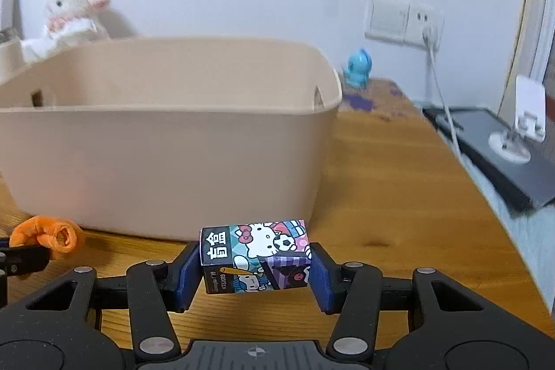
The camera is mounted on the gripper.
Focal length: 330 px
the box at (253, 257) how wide 2.8 cm.
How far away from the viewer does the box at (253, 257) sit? 12.2 cm.
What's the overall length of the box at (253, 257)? 4.2 cm.
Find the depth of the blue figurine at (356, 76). 56.8 cm.
